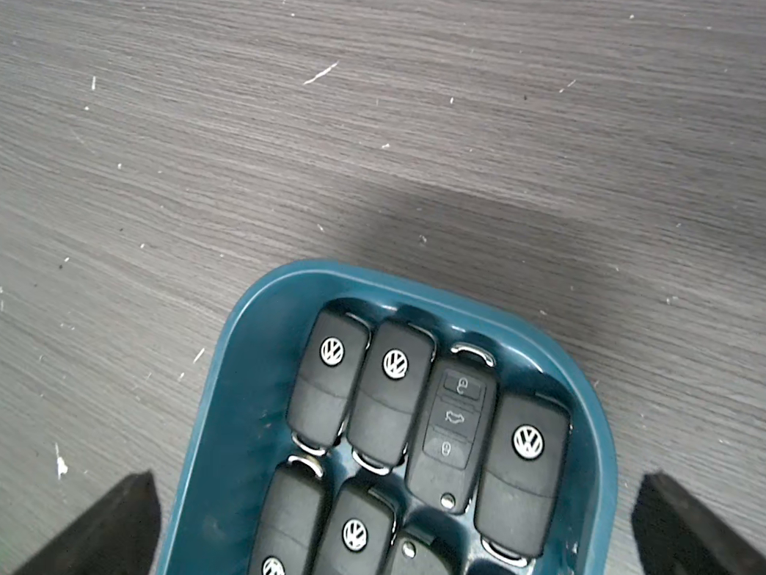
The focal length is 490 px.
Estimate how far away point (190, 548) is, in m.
0.216
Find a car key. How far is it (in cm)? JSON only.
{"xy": [517, 495], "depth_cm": 21.1}
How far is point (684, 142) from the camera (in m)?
0.227
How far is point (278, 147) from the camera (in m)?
0.304
